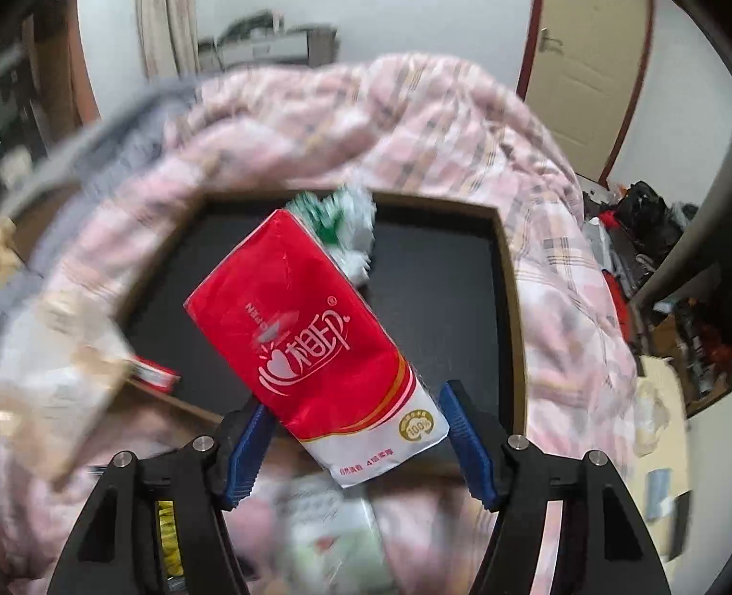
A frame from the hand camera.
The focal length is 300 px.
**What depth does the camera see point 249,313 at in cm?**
7.6

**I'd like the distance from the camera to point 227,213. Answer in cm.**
28.9

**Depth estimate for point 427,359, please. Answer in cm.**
18.3

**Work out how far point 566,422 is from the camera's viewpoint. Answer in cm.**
14.2

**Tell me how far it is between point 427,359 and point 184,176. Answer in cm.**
31.3

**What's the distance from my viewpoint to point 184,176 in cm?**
26.8

